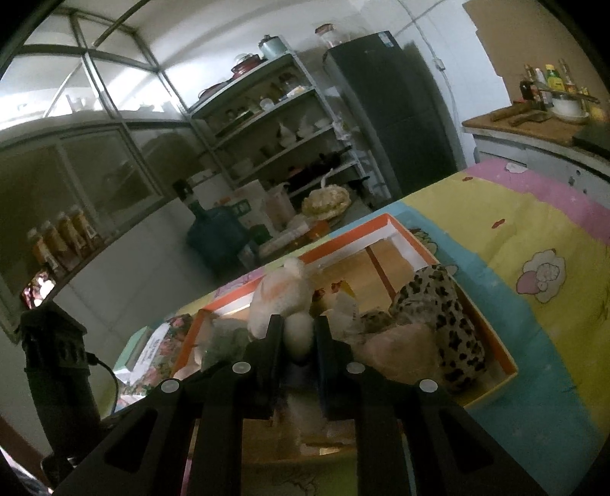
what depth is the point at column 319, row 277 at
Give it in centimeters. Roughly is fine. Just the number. 29
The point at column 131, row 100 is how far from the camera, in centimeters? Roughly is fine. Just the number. 113
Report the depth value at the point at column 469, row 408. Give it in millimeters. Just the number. 73
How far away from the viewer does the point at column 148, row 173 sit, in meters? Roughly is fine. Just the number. 1.05
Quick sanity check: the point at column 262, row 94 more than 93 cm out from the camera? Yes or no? Yes
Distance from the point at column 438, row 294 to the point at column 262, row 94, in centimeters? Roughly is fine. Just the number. 225
